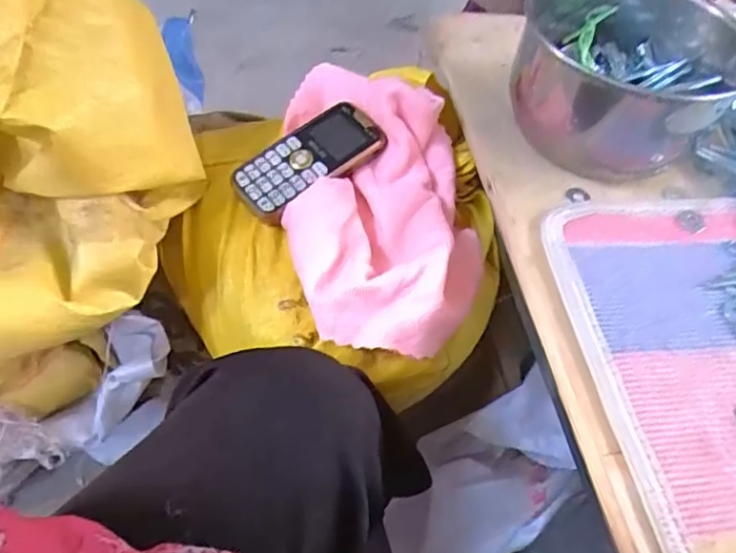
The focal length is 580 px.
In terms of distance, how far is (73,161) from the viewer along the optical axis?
38.6cm

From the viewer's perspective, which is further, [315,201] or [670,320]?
[315,201]

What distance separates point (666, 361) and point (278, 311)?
0.875ft

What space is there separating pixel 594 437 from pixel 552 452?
160 millimetres

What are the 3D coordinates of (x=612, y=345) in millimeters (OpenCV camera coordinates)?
(149, 42, 356)

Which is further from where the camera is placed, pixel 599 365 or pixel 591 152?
pixel 591 152

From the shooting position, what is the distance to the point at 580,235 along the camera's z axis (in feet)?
1.338

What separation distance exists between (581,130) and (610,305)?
0.460 feet

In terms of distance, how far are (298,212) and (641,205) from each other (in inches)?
10.23

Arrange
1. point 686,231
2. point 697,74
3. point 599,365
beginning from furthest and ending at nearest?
1. point 697,74
2. point 686,231
3. point 599,365

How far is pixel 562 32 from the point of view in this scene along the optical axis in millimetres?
490

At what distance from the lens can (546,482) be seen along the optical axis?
543mm

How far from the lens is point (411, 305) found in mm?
412

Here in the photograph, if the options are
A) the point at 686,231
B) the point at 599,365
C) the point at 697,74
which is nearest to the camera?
the point at 599,365

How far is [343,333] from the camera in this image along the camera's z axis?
425 mm

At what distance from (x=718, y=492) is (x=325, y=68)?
0.451 metres

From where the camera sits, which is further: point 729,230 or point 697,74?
point 697,74

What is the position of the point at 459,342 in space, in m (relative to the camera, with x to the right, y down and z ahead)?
(0.073, 0.053, 0.469)

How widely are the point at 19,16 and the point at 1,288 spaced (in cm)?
17.1

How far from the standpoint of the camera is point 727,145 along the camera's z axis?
20.01 inches

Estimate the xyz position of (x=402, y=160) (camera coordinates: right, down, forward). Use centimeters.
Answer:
(2.9, -9.8, 49.2)

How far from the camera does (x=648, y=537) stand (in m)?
0.287

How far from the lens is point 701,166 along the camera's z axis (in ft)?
1.574
